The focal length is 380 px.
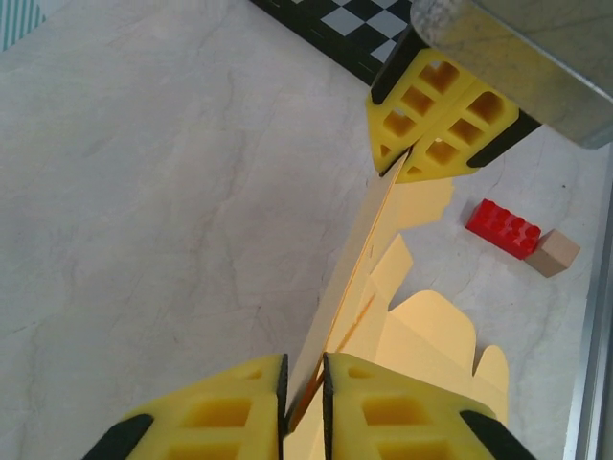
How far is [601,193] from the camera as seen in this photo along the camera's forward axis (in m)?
0.424

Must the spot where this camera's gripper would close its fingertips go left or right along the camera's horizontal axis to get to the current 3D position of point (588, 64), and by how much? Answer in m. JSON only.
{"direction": "right", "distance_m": 0.040}

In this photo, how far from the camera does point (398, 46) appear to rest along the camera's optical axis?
0.389 feet

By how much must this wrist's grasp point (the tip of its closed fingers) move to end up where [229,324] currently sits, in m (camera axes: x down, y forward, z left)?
(0.046, 0.237, 0.064)

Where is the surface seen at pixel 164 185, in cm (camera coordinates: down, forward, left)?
(-4.7, 38.4, 14.0)

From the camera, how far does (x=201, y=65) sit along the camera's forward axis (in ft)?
1.515

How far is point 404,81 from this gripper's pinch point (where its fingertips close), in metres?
0.097

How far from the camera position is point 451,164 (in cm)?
14.4

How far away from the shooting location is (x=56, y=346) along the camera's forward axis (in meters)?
0.309

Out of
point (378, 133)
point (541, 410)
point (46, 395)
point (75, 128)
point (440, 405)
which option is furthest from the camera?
point (75, 128)

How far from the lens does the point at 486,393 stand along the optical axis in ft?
1.030

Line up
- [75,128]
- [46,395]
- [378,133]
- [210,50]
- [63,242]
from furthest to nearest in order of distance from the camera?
[210,50] > [75,128] > [63,242] > [46,395] > [378,133]

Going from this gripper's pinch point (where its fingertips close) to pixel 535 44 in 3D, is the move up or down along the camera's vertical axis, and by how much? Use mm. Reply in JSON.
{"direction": "up", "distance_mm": 62}

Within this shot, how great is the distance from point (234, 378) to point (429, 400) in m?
0.037

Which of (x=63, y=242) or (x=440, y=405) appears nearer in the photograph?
(x=440, y=405)

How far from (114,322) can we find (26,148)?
220 millimetres

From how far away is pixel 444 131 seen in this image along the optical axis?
0.134 meters

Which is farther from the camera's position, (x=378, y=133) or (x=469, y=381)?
(x=469, y=381)

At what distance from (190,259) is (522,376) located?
0.317m

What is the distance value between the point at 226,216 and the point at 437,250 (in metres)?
0.213

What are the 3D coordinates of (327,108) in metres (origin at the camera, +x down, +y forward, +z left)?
(-0.146, 0.447, -0.031)

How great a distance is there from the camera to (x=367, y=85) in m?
0.470

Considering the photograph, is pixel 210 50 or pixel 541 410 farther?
pixel 210 50

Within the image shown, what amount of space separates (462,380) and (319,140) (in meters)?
0.279

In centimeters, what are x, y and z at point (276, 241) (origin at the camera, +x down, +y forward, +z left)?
(1.0, 36.7, 2.4)

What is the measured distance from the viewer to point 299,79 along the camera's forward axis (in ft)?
1.526

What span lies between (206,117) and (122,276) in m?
0.199
